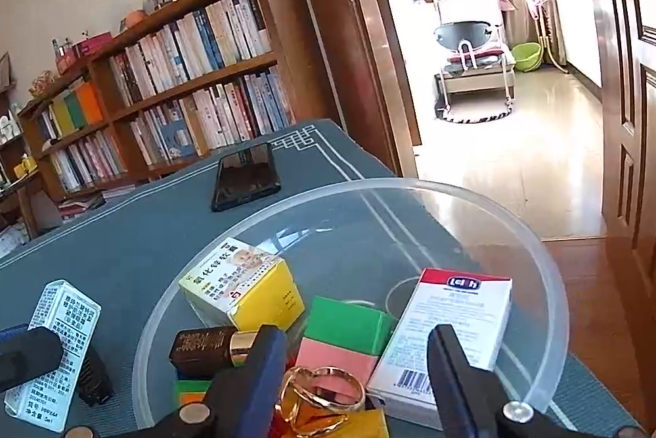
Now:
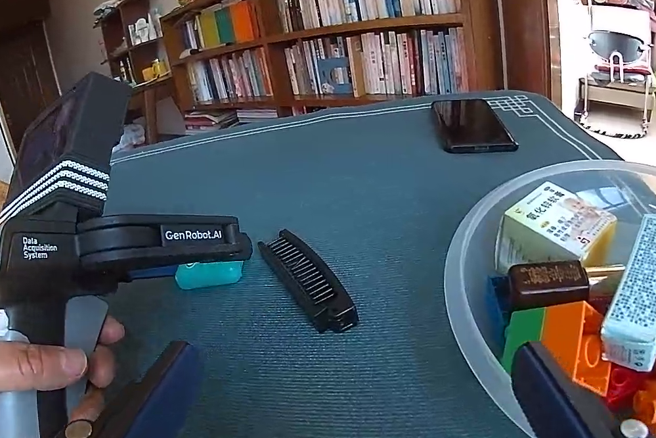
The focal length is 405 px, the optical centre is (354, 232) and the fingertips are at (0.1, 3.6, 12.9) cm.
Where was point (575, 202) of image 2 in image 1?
[244, 254]
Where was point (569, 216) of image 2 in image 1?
[231, 271]
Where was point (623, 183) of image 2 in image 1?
[327, 212]
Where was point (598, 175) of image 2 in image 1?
[307, 209]
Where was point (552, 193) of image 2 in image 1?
[226, 249]
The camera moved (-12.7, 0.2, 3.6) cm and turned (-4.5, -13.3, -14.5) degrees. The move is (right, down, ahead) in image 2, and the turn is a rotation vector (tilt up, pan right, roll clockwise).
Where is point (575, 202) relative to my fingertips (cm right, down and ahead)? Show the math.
Same point in image 1: (244, 254)
Lens distortion: too large to triangulate
Depth ≈ 19.4 cm
Right of the camera ≈ 11.9 cm
Down from the camera ≈ -1.6 cm
Offset = (right, down, depth) − fingertips = (11.9, -1.6, 19.4) − (0.1, 3.6, 12.9) = (11.8, -5.2, 6.5) cm
If I closed now, would that point be between the fingertips? no
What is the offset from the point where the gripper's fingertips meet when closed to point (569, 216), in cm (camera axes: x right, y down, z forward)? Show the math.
Same point in image 1: (231, 271)
Lens distortion: too large to triangulate
Depth ≈ 18.6 cm
Right of the camera ≈ 11.0 cm
Down from the camera ≈ -0.8 cm
Offset = (right, down, depth) − fingertips = (11.0, -0.8, 18.6) − (0.1, 3.6, 12.9) = (10.9, -4.4, 5.7) cm
If I closed now, would that point be between the fingertips? no
